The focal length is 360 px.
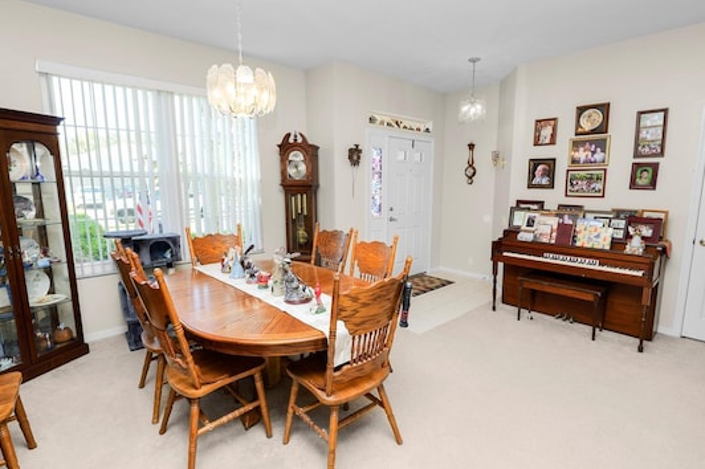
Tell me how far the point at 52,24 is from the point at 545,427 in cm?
440

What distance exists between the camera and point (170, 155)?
135 inches

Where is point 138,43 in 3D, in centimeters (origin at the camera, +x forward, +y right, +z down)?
(319, -184, -166)

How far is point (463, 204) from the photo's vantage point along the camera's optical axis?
5100 millimetres

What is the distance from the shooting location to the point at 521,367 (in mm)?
2640

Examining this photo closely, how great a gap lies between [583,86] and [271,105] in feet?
10.2

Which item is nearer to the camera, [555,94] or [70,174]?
[70,174]

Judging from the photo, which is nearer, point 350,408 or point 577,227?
point 350,408

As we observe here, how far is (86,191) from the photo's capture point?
10.2ft

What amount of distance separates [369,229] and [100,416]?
120 inches

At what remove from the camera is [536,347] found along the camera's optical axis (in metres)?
2.94

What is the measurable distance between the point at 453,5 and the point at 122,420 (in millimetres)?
3508

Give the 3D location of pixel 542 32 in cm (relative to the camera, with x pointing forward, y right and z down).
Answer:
(303, 166, -176)

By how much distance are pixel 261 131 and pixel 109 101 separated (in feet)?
4.40

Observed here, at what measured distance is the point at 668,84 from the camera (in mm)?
2978

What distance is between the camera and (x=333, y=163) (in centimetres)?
404

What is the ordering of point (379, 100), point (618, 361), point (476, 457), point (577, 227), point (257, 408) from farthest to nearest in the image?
point (379, 100) → point (577, 227) → point (618, 361) → point (257, 408) → point (476, 457)

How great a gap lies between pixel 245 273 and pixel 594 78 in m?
3.68

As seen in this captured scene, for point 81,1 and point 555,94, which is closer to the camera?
point 81,1

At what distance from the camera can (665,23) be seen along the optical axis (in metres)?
2.80

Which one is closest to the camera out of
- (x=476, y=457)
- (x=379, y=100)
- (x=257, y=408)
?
(x=476, y=457)

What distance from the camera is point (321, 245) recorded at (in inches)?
122

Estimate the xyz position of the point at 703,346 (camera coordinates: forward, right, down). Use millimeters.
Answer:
(2896, 2981, 949)
